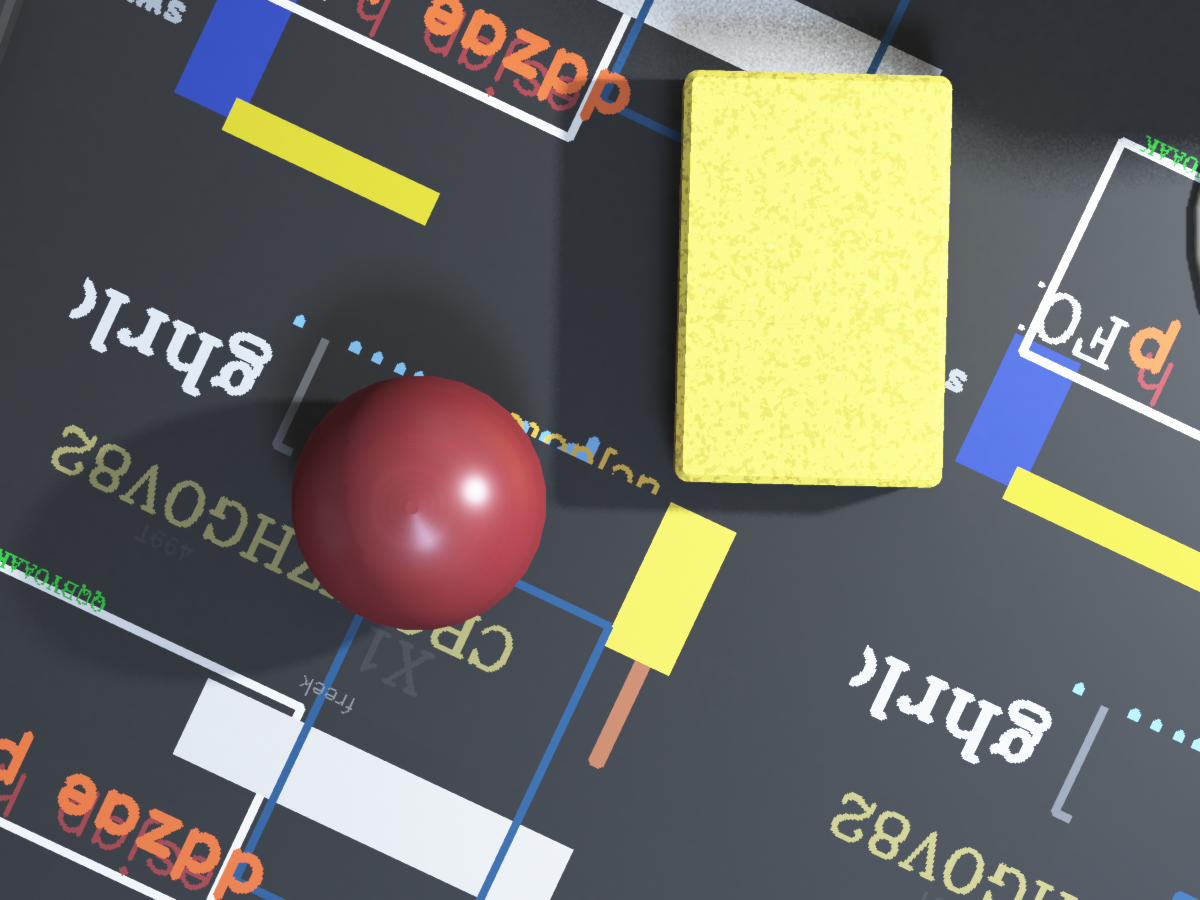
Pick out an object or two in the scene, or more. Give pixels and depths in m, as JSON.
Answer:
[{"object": "ball", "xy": [418, 502], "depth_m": 0.834}]

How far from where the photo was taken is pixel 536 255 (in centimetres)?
90.0

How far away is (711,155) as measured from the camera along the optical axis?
34.22 inches

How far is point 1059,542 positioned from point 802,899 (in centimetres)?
12.0

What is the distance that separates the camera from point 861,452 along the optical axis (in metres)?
0.871

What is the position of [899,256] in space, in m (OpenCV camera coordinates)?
(0.078, -0.051, 0.870)

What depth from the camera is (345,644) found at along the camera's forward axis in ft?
2.960

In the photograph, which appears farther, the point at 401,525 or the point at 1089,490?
the point at 1089,490

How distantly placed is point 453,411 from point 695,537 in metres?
0.090

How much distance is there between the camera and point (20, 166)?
0.899 m

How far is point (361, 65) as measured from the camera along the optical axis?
0.899m

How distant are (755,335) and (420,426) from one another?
94mm

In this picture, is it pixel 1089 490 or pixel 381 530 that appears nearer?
pixel 381 530

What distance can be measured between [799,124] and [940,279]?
0.055m

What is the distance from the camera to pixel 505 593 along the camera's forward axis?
862 mm

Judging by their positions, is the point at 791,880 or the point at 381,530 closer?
the point at 381,530

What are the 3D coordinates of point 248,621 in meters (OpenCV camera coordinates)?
(-0.095, 0.047, 0.902)

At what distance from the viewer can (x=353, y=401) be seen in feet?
2.805
